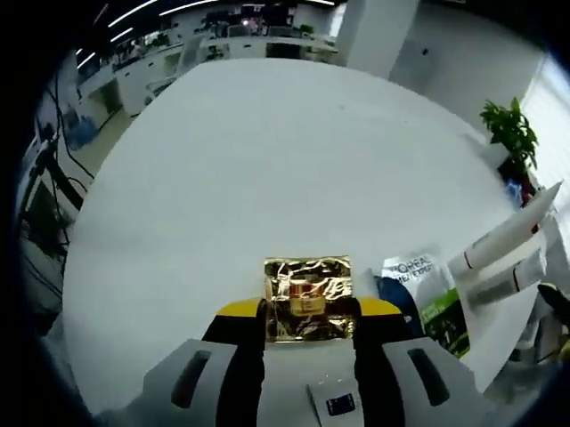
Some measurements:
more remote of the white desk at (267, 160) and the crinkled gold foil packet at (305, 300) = The white desk
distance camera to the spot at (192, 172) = 19.6 centimetres
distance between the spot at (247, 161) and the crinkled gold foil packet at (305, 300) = 17.4 centimetres
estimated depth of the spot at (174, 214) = 16.4 centimetres
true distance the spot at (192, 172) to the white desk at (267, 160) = 9.5 centimetres
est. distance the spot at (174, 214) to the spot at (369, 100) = 52.7 centimetres
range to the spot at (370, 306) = 8.9 centimetres
